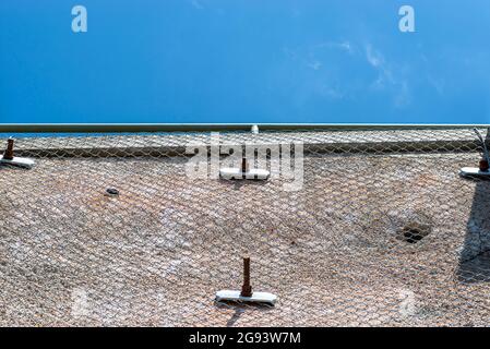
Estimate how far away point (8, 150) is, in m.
5.449
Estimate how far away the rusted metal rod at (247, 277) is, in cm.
435.5
